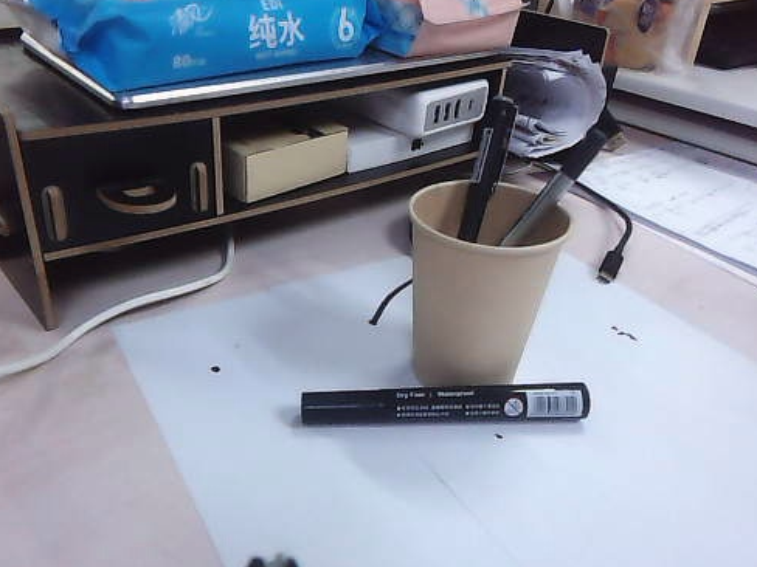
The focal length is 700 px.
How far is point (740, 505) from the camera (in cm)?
30.5
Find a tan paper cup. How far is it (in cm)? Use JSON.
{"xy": [478, 292], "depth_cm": 31.1}
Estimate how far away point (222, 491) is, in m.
0.295
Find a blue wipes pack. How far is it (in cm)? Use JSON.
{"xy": [137, 24], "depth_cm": 35.1}
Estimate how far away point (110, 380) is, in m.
0.354
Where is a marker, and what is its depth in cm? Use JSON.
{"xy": [478, 403], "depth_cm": 33.1}
